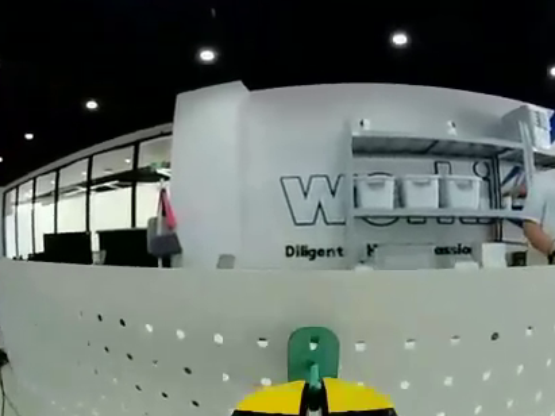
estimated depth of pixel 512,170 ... 2.120 meters
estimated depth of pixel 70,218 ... 3.909 meters
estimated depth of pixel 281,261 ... 2.605 meters
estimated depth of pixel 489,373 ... 0.108 meters
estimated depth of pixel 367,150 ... 2.280 meters
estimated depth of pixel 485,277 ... 0.115 meters
